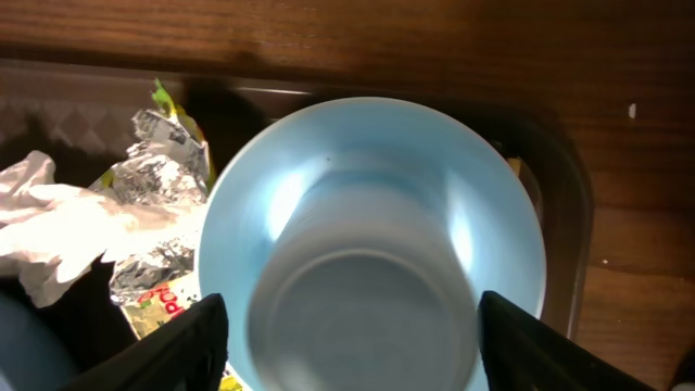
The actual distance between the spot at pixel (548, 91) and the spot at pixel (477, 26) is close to 4 centimeters.
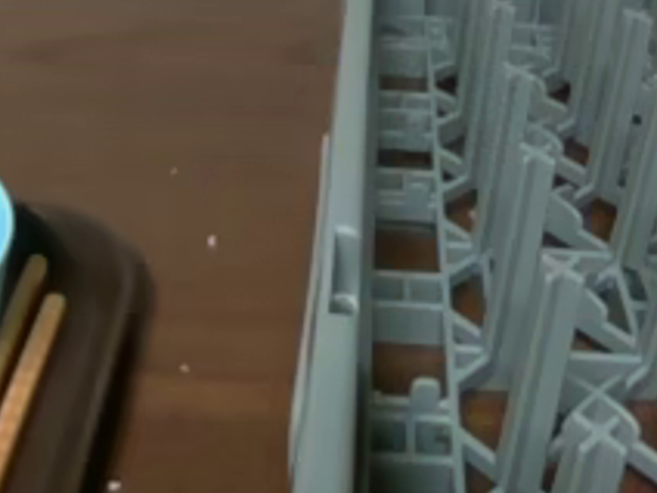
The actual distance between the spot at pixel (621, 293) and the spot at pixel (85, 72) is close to 29 centimeters.
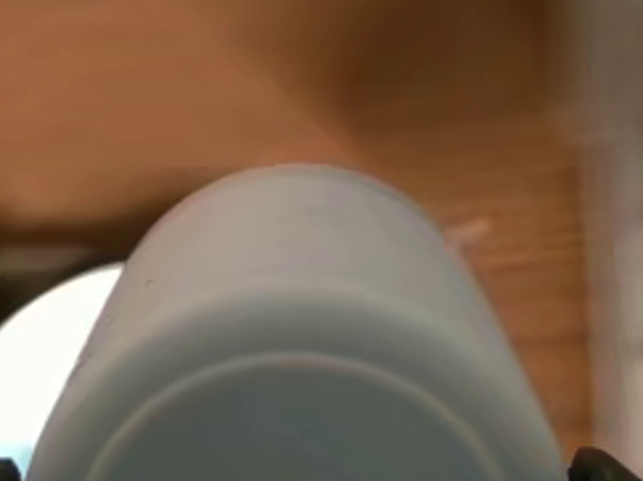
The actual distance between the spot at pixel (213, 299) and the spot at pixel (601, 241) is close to 27 centimeters.
